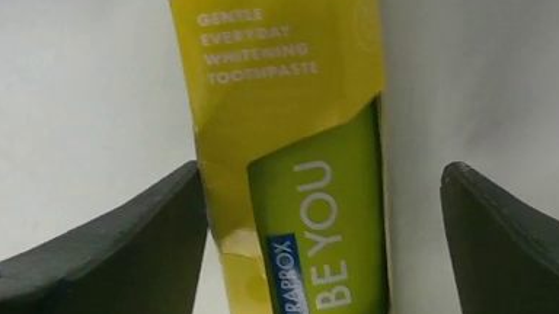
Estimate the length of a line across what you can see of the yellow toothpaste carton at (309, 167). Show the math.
Real size: about 4.2 cm
Endpoints: (202, 176), (382, 162)
Apparent size = sqrt((382 - 202)^2 + (176 - 162)^2) = 181 px
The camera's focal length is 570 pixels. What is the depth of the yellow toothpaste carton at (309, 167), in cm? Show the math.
Depth = focal length * real size / apparent size = 570 * 4.2 / 181 = 13.2 cm
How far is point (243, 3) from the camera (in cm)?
12.2
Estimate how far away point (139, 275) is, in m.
0.092
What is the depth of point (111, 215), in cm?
10.2
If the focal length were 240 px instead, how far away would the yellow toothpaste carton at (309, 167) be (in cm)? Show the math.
Depth = focal length * real size / apparent size = 240 * 4.2 / 181 = 5.6 cm
